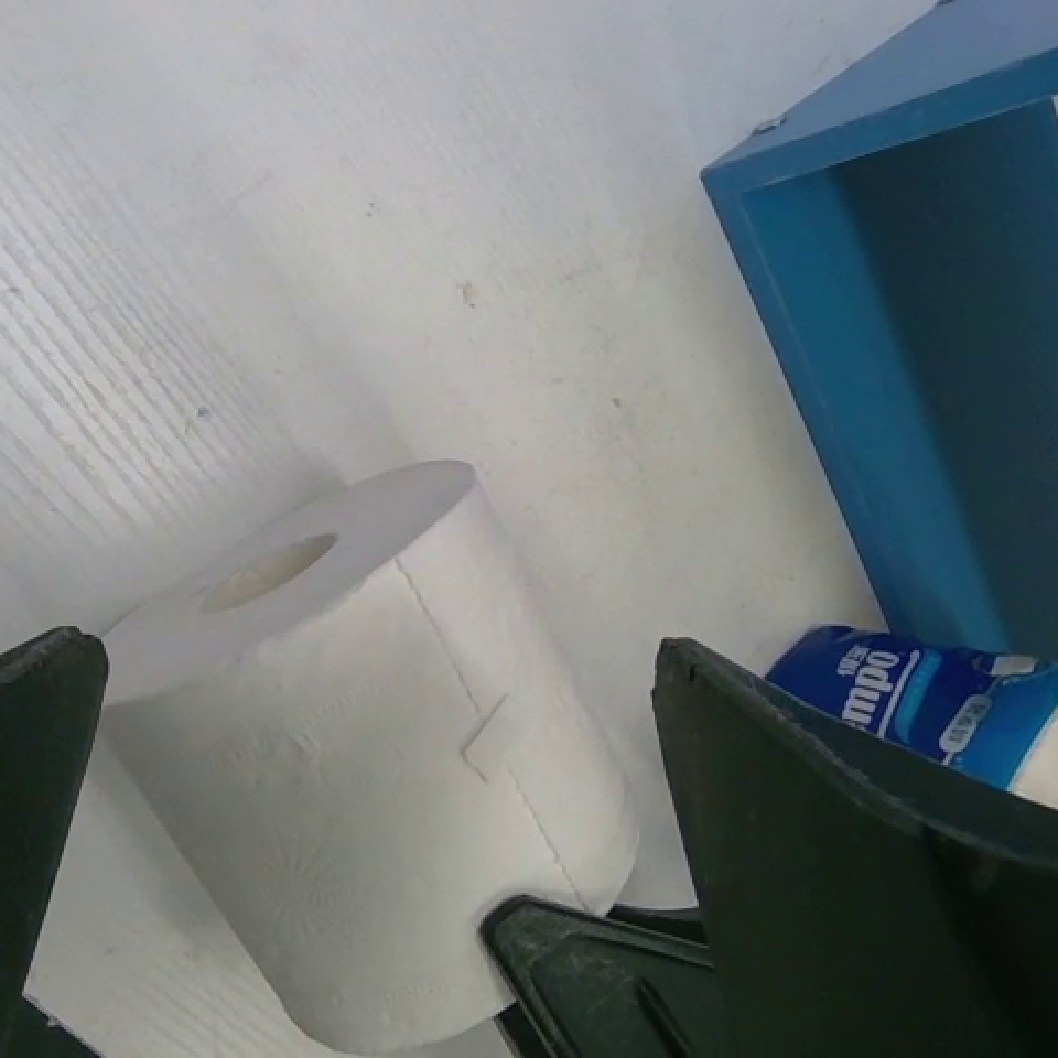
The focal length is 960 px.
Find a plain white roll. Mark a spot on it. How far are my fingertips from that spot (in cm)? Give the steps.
Where the fingertips would meet: pixel (371, 649), depth ≈ 14.9 cm
Plain white roll: pixel (353, 732), depth ≈ 19.2 cm
Forward = object depth − fingertip depth = 19.2 − 14.9 = 4.3 cm
Right of the fingertips ≈ -0.5 cm
Down from the fingertips ≈ 2.2 cm
Total distance = √(forward² + right² + down²) = √(4.3² + (-0.5)² + 2.2²) = 4.9 cm
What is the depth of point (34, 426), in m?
0.258
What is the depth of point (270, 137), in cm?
28.0
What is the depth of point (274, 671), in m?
0.186
